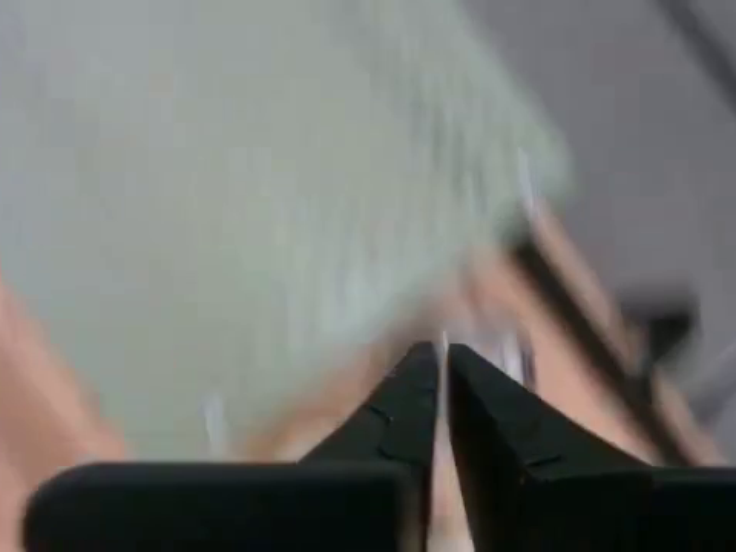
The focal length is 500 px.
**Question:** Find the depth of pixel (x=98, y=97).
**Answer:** 35.4cm

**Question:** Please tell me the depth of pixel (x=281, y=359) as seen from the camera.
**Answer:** 35.0cm

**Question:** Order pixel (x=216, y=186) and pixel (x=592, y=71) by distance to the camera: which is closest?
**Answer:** pixel (x=216, y=186)

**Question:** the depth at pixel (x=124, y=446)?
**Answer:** 32.6cm

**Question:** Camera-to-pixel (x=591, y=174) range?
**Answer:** 122.8cm

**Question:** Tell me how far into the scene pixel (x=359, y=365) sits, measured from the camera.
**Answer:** 35.9cm

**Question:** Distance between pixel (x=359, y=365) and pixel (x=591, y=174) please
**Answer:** 108.7cm

